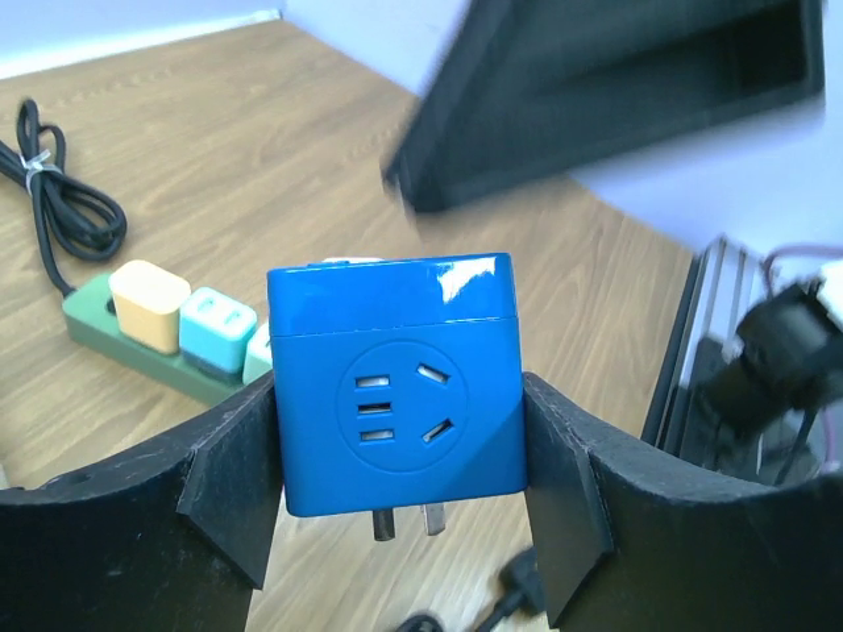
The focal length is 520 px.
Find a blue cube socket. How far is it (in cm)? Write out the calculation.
Position in the image: (397, 354)
Opposite edges: (387, 261), (411, 504)
Size in the image = sqrt((411 - 387)^2 + (504 - 261)^2) = 244 px
Actual size: about 5.7 cm
Distance from the camera = focal length * actual size / size in the image = 520 * 5.7 / 244 = 12.1 cm
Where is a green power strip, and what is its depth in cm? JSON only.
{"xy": [92, 325], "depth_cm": 33.2}
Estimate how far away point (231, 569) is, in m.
0.098
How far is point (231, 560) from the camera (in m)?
0.098
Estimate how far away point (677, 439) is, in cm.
44.6
